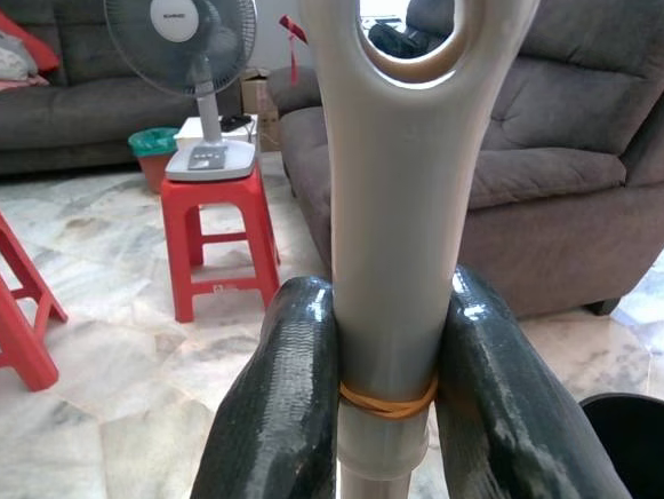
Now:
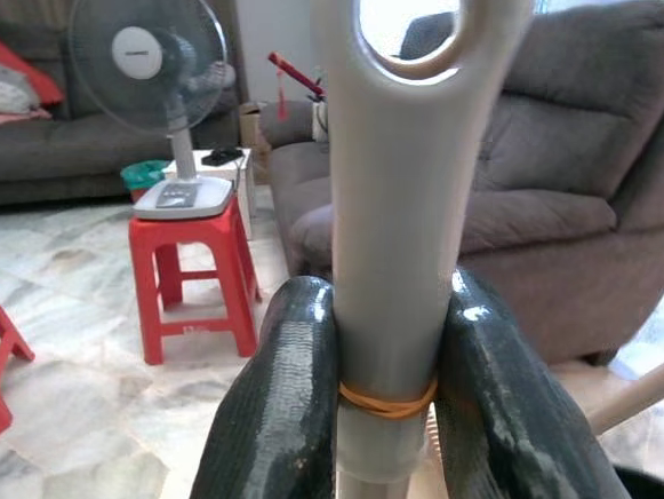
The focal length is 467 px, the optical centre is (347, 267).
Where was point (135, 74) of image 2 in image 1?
[172, 37]
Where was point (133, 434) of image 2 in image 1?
[175, 384]
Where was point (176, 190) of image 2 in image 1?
[206, 152]
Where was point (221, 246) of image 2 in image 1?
[249, 207]
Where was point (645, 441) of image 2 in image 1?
[645, 378]
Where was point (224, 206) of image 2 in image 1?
[251, 168]
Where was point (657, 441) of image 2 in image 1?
[657, 378]
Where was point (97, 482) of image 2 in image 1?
[150, 426]
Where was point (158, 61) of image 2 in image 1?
[194, 24]
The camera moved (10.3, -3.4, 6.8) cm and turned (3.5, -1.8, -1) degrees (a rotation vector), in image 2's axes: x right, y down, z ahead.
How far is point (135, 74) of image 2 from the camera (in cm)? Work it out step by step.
Match in image 1: (172, 37)
Lens distortion: small
Corrected for the turn = (172, 37) rotated by (-3.5, 1.8, 1) degrees = (197, 71)
Parallax in x = 197 - 135 = 62 px
Pixels from centre = 197 - 347 = -150 px
Depth = (focal length × move right - pixels from centre × move ahead) / parallax = (467 × 10.3 - (-150) × 6.8) / 62 = (4810.1 - (-1020)) / 62 = 5830.1 / 62 = 94.0 cm
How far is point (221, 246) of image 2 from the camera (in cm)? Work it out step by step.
Match in image 1: (249, 207)
Lens distortion: small
Corrected for the turn = (249, 207) rotated by (-3.5, 1.8, 1) degrees = (266, 235)
Parallax in x = 266 - 221 = 45 px
Pixels from centre = 266 - 347 = -81 px
Depth = (focal length × move right - pixels from centre × move ahead) / parallax = (467 × 10.3 - (-81) × 6.8) / 45 = (4810.1 - (-550.8)) / 45 = 5360.9 / 45 = 119.1 cm
